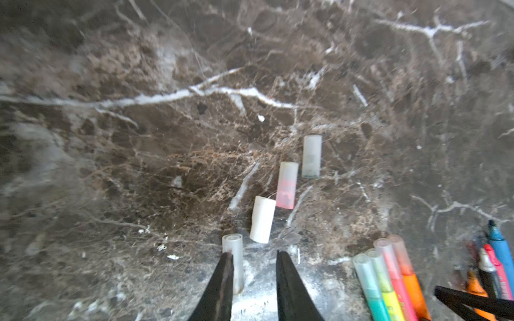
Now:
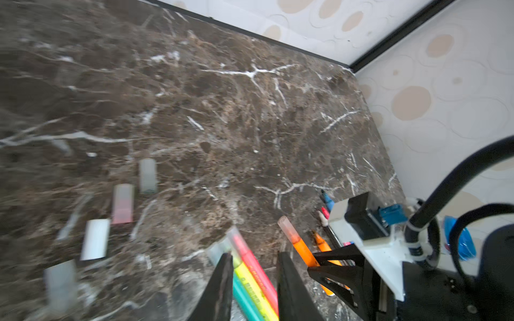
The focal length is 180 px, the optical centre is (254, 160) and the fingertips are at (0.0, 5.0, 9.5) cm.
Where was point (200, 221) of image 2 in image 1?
[349, 224]
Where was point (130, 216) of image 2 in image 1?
[292, 202]
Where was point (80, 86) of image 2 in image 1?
[257, 29]
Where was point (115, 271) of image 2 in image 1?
[271, 257]
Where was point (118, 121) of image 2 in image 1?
[286, 81]
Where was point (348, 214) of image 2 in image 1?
out of view
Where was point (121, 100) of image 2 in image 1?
[291, 53]
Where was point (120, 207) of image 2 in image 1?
[284, 189]
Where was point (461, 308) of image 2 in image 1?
out of view
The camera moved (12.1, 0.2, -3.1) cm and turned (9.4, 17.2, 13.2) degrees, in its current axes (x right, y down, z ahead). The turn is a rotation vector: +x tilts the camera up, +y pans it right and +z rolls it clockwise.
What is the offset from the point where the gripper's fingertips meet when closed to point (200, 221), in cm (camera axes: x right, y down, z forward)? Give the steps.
Match in image 1: (349, 224)
Lens distortion: small
With the camera's turn undone = (349, 224) rotated by (-9.4, -17.2, -13.2) degrees = (306, 233)
Shift in x = 306 − 200 = 106 px
Pixels from centre = 306 − 254 = 52 px
Depth = (focal length × move right − pixels from centre × move ahead) / shift = (180 × 12.1 − 52 × (-3.1)) / 106 = (2178 − (-161.2)) / 106 = 2339.2 / 106 = 22.1 cm
Right of the camera ≈ -6.7 cm
Down from the camera ≈ 7.0 cm
Offset = (right, down, depth) − fingertips = (-6.7, 7.0, 22.1) − (0.0, 5.0, 9.5) = (-6.7, 2.0, 12.6) cm
Is that point where the fingertips would close? no
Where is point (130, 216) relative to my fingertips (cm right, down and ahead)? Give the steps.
Match in image 1: (292, 202)
Lens distortion: small
With the camera's turn undone = (292, 202) rotated by (-9.4, -17.2, -13.2) degrees = (251, 229)
Shift in x = 251 − 130 = 121 px
Pixels from centre = 251 − 254 = -3 px
Depth = (focal length × move right − pixels from centre × move ahead) / shift = (180 × 12.1 − (-3) × (-3.1)) / 121 = (2178 − 9.3) / 121 = 2168.7 / 121 = 17.9 cm
Right of the camera ≈ -12.4 cm
Down from the camera ≈ 5.2 cm
Offset = (right, down, depth) − fingertips = (-12.4, 5.2, 17.9) − (0.0, 5.0, 9.5) = (-12.4, 0.2, 8.4) cm
Is that point where the fingertips would close? no
